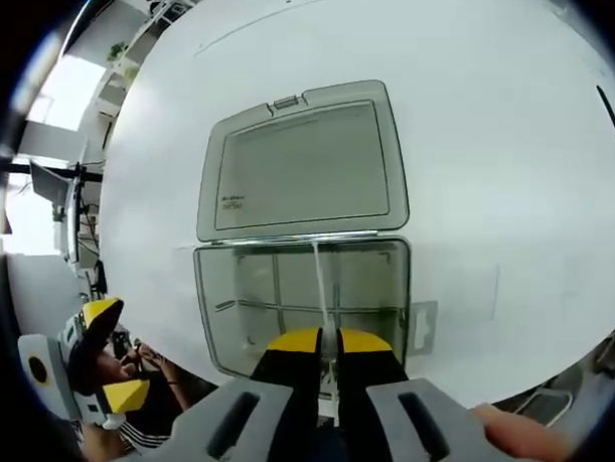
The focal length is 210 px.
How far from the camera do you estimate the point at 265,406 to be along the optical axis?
0.048 metres

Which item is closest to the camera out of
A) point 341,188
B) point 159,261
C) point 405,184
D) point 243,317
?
point 405,184

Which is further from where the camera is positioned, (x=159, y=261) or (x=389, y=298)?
(x=159, y=261)

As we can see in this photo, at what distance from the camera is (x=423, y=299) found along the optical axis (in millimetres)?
141

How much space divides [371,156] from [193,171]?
210mm

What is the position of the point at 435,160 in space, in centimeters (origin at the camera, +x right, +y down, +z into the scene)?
(10.0, -5.7, 13.9)

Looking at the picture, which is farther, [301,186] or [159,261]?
[159,261]

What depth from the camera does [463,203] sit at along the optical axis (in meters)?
0.131

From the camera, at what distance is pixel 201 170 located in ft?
0.736

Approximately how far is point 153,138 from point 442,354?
0.510 m

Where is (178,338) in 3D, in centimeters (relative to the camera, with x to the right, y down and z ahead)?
(-19.6, 15.9, 24.4)

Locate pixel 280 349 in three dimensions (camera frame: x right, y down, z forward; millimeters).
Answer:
(-13, 53, 85)

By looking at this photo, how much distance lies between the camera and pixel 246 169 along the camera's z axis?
0.568 feet

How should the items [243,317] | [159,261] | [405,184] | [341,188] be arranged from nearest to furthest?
[405,184] → [341,188] → [243,317] → [159,261]

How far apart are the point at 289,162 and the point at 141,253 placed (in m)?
0.311

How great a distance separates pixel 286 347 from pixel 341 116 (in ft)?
0.529

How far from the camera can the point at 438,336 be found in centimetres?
13.4

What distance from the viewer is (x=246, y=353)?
0.193 m

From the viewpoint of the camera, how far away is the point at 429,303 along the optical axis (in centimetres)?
10.5

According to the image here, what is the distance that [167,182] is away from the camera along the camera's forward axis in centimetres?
25.2

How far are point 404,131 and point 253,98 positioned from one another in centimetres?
16.8

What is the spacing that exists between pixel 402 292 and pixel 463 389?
5.19 inches

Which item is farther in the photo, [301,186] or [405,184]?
[301,186]
